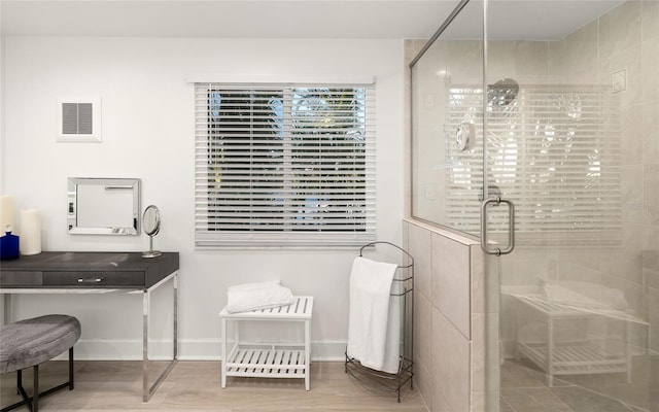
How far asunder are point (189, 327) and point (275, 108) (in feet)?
5.82

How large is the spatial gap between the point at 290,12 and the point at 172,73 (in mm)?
1042

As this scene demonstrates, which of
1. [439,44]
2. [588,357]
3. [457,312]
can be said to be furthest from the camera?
[439,44]

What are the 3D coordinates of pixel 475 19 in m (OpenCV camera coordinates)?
(0.70, -0.90, 1.79)

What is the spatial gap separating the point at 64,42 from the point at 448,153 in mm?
2891

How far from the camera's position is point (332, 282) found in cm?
283

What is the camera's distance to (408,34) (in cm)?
271

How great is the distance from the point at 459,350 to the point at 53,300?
288 cm

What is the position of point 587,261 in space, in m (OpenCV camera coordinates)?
(0.77, 0.16, 1.10)

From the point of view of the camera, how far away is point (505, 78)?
1520 mm

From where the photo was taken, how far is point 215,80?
2758mm

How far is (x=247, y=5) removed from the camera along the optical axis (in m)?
2.31

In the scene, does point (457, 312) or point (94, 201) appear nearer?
point (457, 312)

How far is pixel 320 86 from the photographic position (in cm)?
279

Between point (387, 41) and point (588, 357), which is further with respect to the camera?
point (387, 41)

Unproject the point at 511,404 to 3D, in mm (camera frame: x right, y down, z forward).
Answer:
(753, 821, 1539)

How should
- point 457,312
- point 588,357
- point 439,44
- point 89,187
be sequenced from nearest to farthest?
point 588,357 → point 457,312 → point 439,44 → point 89,187

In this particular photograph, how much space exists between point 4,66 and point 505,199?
3.54 m

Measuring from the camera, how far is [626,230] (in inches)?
38.4

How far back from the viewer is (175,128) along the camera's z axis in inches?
110

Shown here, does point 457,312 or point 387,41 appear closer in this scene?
point 457,312

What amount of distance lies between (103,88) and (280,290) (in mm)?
2014

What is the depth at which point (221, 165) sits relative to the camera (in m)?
2.79
